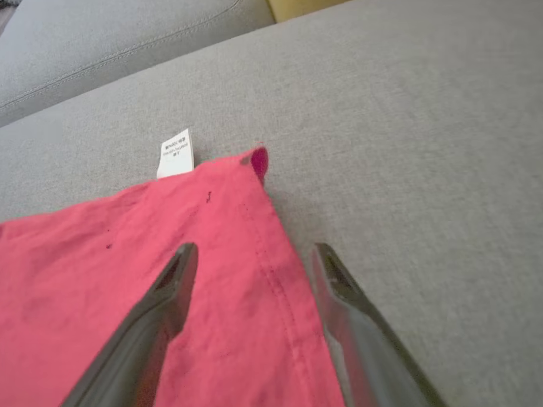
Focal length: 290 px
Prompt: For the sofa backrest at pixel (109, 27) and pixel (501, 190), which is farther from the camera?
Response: the sofa backrest at pixel (109, 27)

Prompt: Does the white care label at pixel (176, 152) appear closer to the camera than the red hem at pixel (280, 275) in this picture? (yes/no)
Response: no

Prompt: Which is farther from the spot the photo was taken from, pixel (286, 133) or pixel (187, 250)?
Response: pixel (286, 133)

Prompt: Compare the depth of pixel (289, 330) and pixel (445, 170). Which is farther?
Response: pixel (445, 170)

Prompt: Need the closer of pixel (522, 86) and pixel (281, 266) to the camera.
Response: pixel (281, 266)

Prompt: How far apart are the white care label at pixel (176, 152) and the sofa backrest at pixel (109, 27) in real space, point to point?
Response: 38.0 cm

